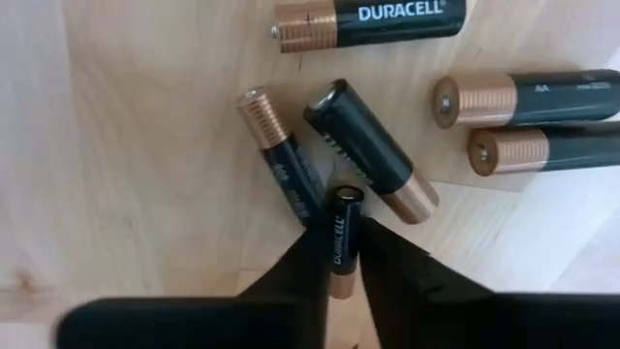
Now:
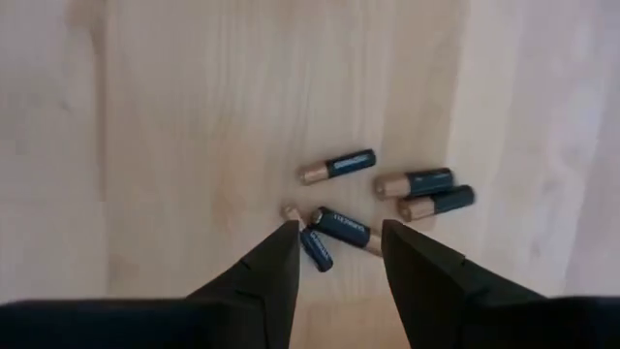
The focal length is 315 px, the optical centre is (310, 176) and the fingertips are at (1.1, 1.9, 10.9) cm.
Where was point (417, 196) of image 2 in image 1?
[521, 127]
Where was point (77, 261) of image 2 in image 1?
out of view
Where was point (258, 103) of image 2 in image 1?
out of view
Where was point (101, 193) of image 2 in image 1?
out of view
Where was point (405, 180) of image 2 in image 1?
[508, 90]
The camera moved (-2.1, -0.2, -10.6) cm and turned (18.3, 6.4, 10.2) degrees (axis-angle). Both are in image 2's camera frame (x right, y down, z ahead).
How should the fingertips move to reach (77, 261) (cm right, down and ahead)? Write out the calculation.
Same point in image 1: out of view, so can't triangulate
Depth by eye ≈ 14.0 cm
Right of the camera = (x − centre x) × depth ÷ focal length = (77 − 310) × 14.0 ÷ 315 = -10.4 cm
Down from the camera = (y − centre y) × depth ÷ focal length = (261 − 176) × 14.0 ÷ 315 = 3.8 cm
From the fingertips = (right, down, depth) − fingertips = (-10.4, 3.8, 14.0) − (1.1, 1.9, 10.9) = (-11.5, 1.9, 3.1) cm
Between the fingers? no
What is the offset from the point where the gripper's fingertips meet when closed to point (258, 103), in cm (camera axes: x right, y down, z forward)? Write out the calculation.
Same point in image 1: out of view, so can't triangulate
Depth by eye ≈ 15.3 cm
Right of the camera = (x − centre x) × depth ÷ focal length = (258 − 310) × 15.3 ÷ 315 = -2.5 cm
Down from the camera = (y − centre y) × depth ÷ focal length = (103 − 176) × 15.3 ÷ 315 = -3.5 cm
From the fingertips = (right, down, depth) − fingertips = (-2.5, -3.5, 15.3) − (1.1, 1.9, 10.9) = (-3.6, -5.4, 4.4) cm
Between the fingers? no
